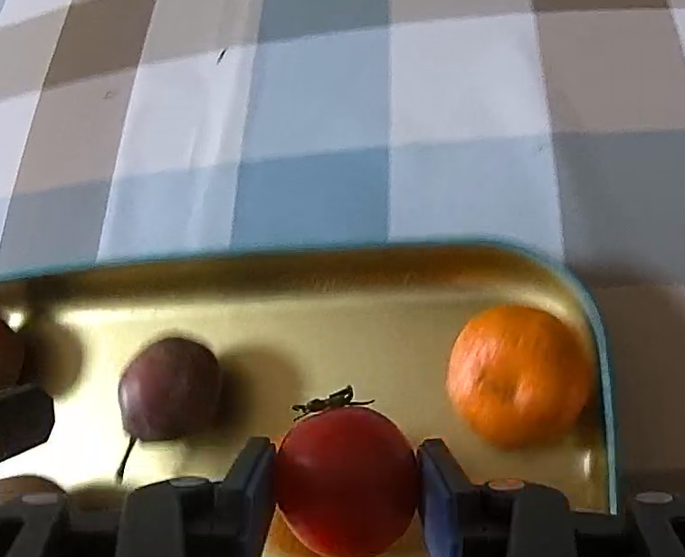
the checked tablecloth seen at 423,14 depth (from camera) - 0.287 meters
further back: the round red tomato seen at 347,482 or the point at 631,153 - the point at 631,153
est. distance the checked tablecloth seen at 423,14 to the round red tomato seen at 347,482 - 0.228 meters
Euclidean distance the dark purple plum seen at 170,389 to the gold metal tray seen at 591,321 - 0.138 meters
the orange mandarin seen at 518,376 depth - 0.190 meters
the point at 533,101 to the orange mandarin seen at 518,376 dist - 0.123 meters
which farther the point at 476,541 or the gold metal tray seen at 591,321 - the gold metal tray seen at 591,321
